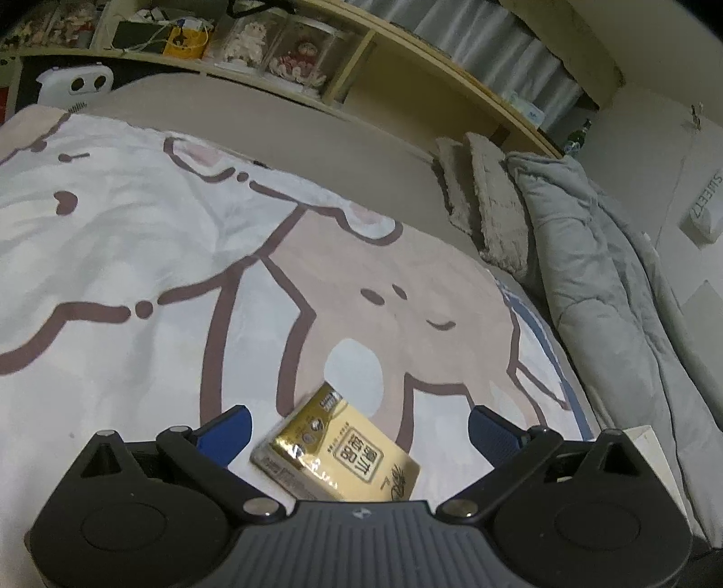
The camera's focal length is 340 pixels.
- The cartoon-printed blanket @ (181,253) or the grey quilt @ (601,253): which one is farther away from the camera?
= grey quilt
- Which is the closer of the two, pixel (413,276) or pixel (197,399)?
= pixel (197,399)
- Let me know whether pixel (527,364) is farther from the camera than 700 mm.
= no
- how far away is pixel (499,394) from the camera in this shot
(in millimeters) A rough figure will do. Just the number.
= 299
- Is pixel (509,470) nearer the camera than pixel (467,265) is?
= yes
